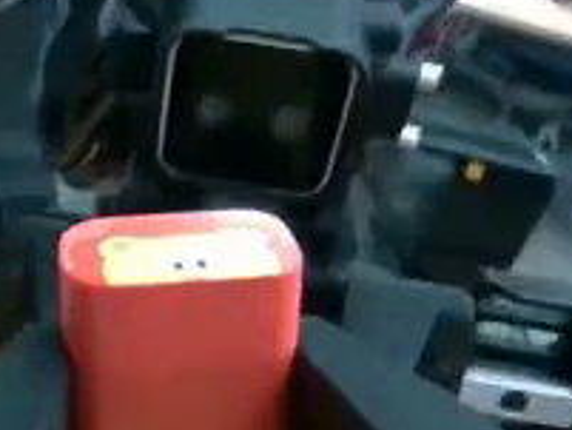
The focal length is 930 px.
(1) How far back from the lens is the red block at [177, 397]?
Solution: about 9.4 cm
(2) Is the surface at [402, 44] nearer to the camera than the surface at [490, 61], or the other way round?
Solution: the surface at [402, 44]
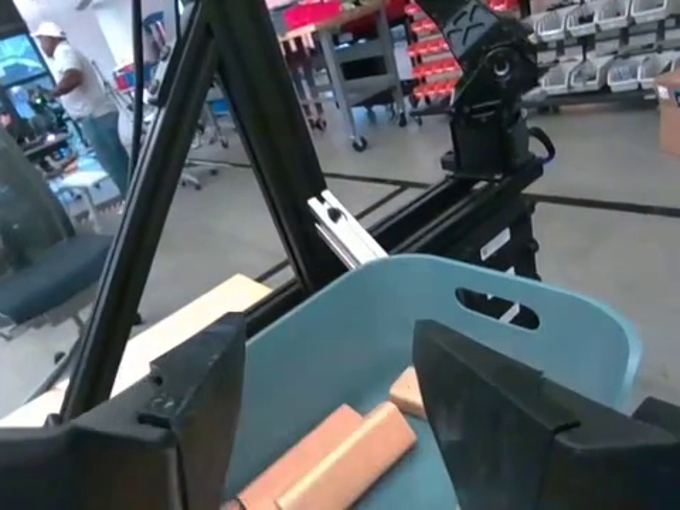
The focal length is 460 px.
(3) How far back from the lens is the surface at [193, 452]?
Solution: about 6.3 cm
(4) Is the surface at [665, 109] nearer to the camera than the surface at [656, 380], or the other way round?
Solution: the surface at [656, 380]
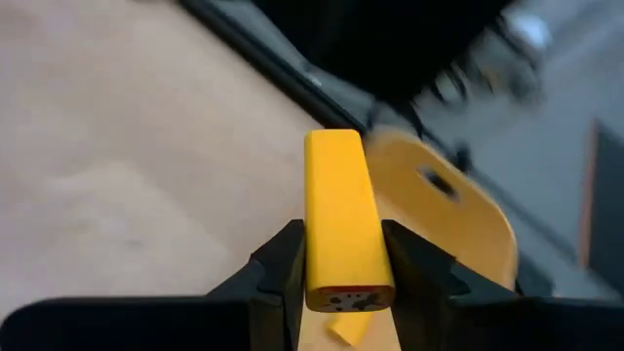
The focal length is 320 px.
(5) How far back from the lens is the yellow block at [341, 210]?
Solution: about 10.1 cm
(6) Is the surface at [549, 185] nearer to the camera than the yellow tray at [444, 210], or the other way round?
Solution: the yellow tray at [444, 210]
